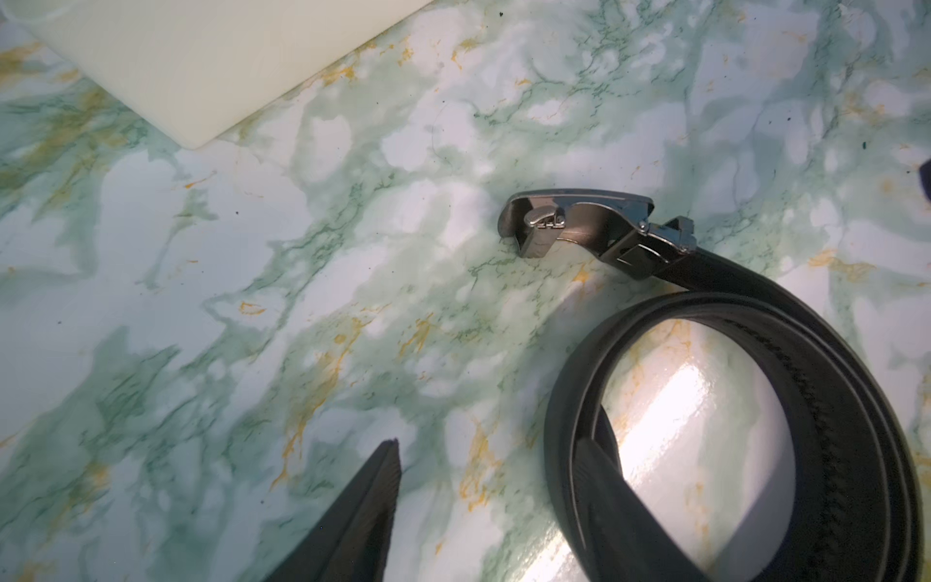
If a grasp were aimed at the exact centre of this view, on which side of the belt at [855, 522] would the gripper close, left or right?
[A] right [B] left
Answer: [B] left
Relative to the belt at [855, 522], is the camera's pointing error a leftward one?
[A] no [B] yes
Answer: [B] yes
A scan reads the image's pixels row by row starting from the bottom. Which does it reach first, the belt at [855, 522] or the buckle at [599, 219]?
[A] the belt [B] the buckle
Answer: [A] the belt
